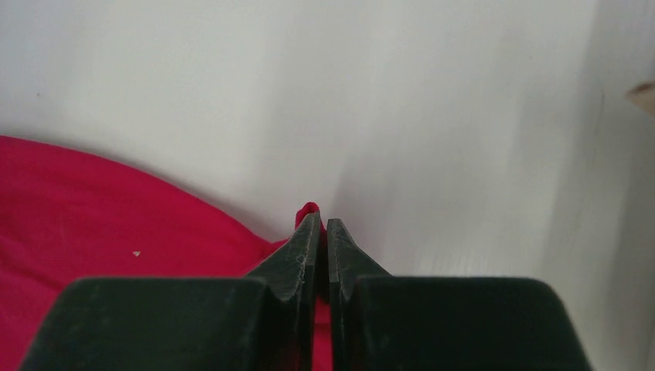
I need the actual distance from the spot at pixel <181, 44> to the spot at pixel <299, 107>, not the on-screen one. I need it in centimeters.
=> 11.5 cm
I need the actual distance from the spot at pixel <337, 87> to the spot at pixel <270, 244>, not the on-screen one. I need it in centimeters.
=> 12.5 cm
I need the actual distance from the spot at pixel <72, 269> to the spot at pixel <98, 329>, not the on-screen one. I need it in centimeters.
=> 29.7 cm
